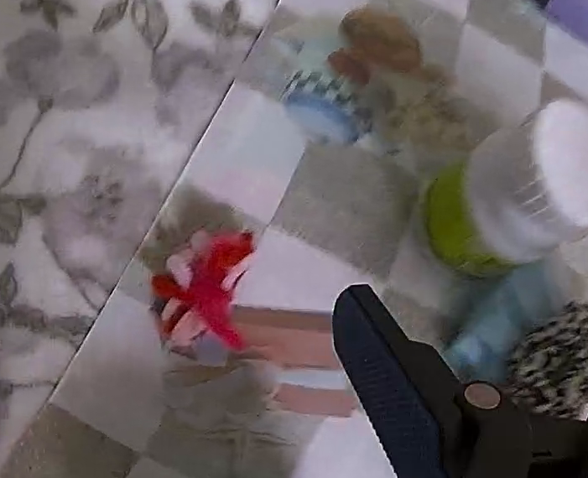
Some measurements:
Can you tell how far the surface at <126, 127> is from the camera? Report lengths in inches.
It's about 9.6 in away.
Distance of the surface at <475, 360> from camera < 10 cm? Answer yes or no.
No
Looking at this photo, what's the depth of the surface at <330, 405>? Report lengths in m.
About 0.238 m from the camera.
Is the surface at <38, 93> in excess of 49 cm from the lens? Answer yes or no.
No
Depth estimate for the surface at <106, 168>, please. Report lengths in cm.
23.7 cm.
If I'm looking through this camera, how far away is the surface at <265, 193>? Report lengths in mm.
About 253 mm from the camera.
